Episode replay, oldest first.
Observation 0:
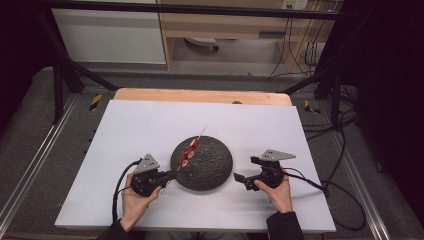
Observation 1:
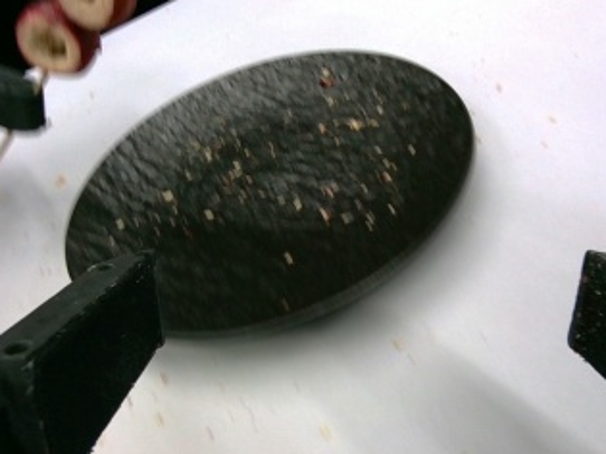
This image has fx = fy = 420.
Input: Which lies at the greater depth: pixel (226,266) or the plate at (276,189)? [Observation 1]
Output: The plate at (276,189).
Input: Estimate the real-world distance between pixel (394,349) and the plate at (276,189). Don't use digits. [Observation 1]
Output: Ten centimetres.
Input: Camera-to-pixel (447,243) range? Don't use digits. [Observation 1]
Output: Eighteen centimetres.
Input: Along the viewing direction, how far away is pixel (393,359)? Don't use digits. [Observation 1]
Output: Fifteen centimetres.
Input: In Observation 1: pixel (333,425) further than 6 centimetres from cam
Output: Yes.
